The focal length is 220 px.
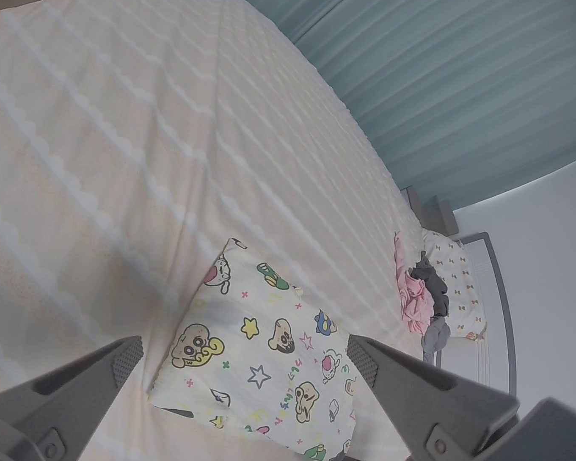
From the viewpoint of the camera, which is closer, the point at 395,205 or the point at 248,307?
the point at 248,307

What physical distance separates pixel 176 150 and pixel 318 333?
1.037 ft

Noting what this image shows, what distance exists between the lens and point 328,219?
49.1 centimetres

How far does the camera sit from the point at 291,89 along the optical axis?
605mm

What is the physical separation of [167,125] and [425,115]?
1.479 meters

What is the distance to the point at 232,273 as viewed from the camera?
240 mm

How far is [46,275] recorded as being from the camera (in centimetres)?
11.1

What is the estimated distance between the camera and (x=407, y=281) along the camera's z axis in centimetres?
77.5

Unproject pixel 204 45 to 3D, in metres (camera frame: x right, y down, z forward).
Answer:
(-0.164, -0.415, 0.372)

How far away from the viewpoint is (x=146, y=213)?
0.198 meters

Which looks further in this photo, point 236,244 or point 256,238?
point 256,238

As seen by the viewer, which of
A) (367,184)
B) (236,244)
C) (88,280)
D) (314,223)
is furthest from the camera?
(367,184)

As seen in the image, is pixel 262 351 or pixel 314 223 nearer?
pixel 262 351

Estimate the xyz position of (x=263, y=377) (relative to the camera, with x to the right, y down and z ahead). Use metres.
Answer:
(-0.020, 0.153, 0.202)

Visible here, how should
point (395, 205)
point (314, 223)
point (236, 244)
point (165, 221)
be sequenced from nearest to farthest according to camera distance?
1. point (165, 221)
2. point (236, 244)
3. point (314, 223)
4. point (395, 205)

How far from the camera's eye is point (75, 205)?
0.144 metres

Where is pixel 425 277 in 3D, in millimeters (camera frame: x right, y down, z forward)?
(565, 185, 830)

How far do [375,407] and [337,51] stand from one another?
150.6 centimetres

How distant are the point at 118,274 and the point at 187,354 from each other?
0.320 feet

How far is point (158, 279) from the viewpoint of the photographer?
0.617 feet

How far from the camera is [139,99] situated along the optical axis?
224 mm

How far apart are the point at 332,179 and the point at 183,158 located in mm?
412

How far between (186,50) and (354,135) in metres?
0.781
